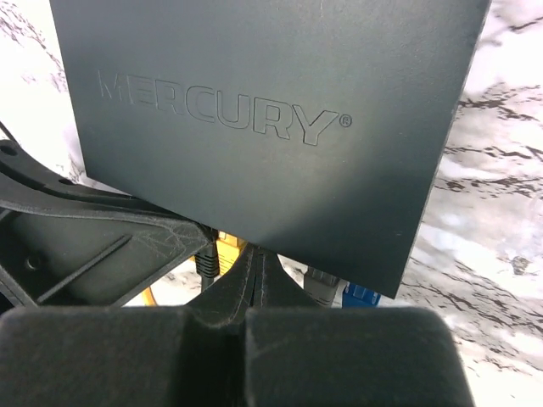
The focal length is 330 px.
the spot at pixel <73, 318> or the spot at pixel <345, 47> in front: the spot at pixel <73, 318>
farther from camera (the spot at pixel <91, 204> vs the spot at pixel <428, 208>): the spot at pixel <91, 204>
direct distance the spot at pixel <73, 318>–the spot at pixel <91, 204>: 0.134 metres
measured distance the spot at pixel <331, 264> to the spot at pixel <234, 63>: 0.072 metres
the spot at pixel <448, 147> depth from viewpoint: 0.105 metres
